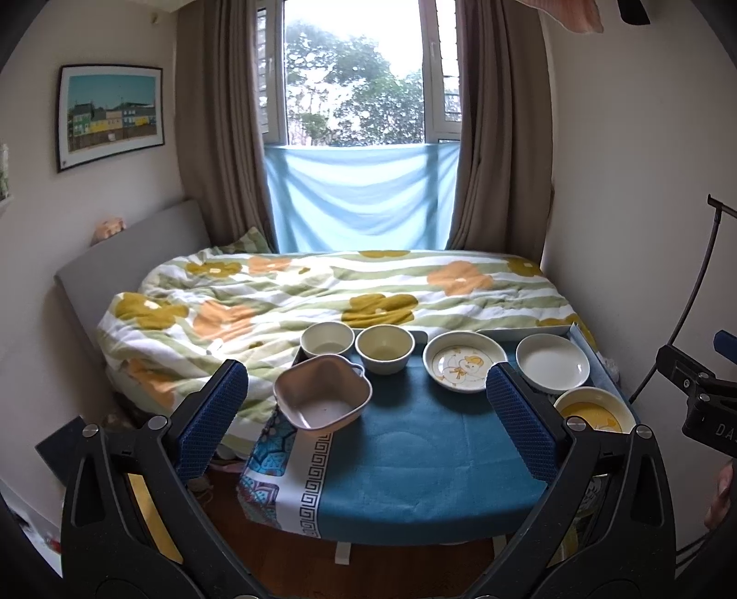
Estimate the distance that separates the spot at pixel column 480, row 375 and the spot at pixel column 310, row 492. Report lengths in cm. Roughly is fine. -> About 37 cm apart.
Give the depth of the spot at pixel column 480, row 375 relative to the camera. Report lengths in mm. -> It's about 505 mm away.
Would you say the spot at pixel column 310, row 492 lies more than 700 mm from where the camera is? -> no
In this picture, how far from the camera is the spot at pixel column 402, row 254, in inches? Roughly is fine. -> About 55 in from the camera.
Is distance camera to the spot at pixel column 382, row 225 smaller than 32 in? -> no
